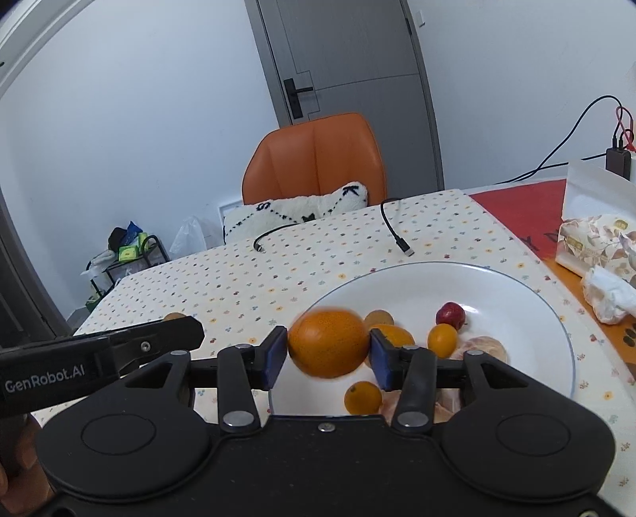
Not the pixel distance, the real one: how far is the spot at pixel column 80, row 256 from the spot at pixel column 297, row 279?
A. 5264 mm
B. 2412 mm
B
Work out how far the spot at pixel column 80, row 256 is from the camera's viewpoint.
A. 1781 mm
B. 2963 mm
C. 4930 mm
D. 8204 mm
A
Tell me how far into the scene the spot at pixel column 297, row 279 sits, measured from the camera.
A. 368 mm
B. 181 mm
A
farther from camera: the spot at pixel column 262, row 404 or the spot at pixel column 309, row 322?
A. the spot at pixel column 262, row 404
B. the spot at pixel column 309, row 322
A
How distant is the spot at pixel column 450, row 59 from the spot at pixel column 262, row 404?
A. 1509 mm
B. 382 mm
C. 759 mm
A
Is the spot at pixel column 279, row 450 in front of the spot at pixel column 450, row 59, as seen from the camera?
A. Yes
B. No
A
